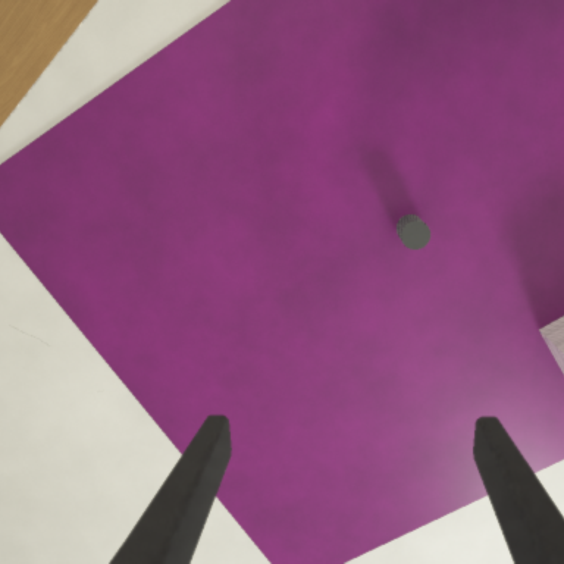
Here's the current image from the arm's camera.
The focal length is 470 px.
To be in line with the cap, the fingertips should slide 3.9 cm to the right.
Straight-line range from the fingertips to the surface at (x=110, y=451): 32.7 cm.
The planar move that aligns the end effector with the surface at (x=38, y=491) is 25.6 cm to the left and 20.4 cm down.
